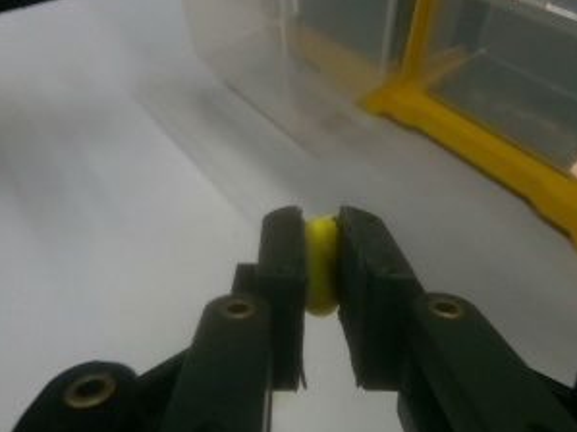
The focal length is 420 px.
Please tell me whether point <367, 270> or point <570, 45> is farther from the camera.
Point <570, 45>.
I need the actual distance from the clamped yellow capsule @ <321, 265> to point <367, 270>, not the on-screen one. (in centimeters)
1.9 cm.
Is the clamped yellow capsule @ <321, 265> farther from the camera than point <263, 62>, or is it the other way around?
Point <263, 62>.
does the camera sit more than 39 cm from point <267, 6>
No.
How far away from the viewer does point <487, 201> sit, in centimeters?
23.2 cm.
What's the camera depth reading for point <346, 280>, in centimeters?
8.8 cm.
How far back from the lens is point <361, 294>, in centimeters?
7.8 cm.
